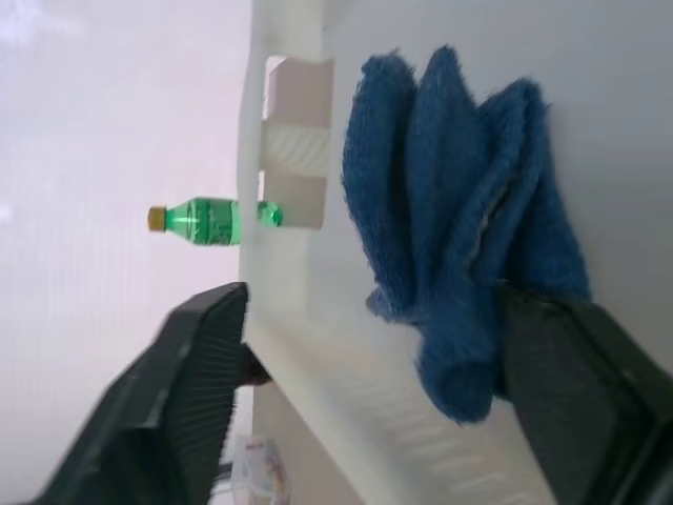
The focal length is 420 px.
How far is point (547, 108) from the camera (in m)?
0.112
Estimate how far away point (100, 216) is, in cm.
65.5
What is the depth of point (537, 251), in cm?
9.5
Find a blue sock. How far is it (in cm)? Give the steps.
Location: (463, 233)
Opposite edges: (430, 59), (497, 391)
Span in pixels = √((497 - 430)² + (391 - 59)²) = 339 px
Physical span ≈ 8.0 cm
Depth = focal length · physical span / span in pixels = 420 · 8.0 / 339 = 9.9 cm
